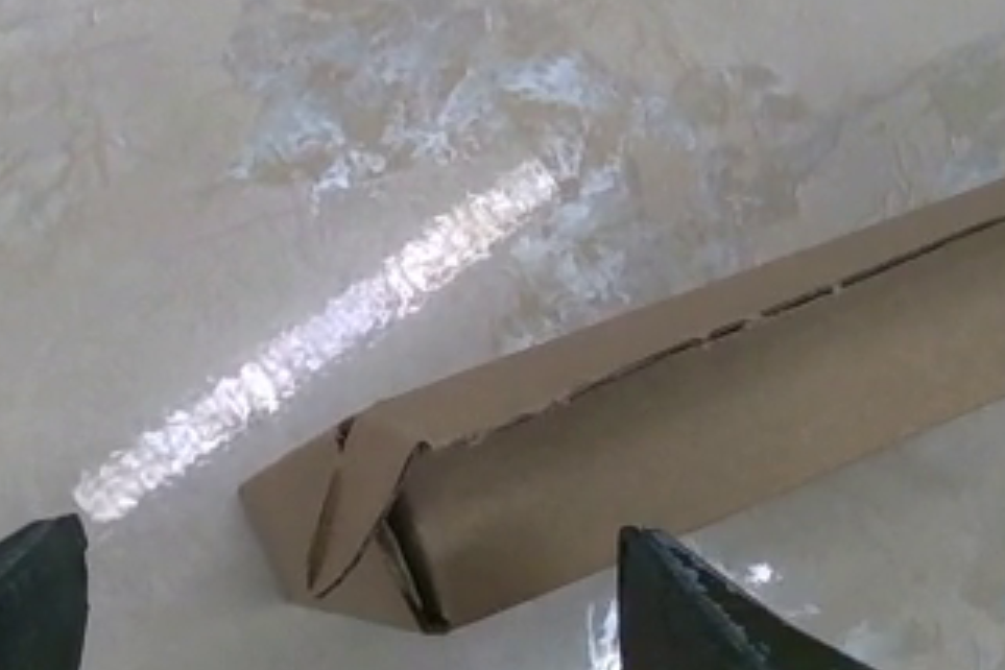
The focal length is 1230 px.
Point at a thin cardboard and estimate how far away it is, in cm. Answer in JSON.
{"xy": [474, 493], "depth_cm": 16.6}
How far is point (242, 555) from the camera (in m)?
0.289
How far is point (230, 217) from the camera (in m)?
0.309
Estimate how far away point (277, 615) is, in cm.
28.7
